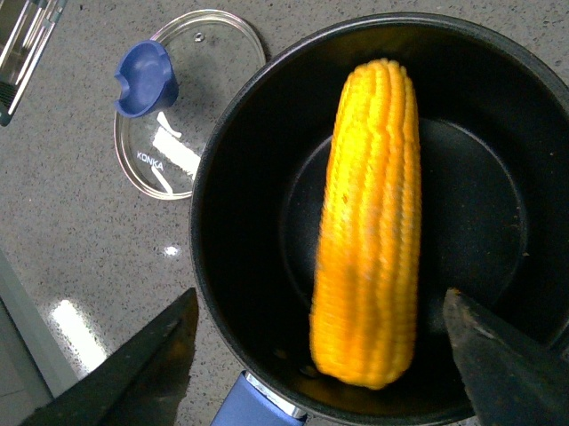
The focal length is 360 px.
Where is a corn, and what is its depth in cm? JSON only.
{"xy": [369, 223], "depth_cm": 16.5}
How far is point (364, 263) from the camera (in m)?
0.165
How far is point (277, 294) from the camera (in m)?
0.223
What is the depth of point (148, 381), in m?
0.071
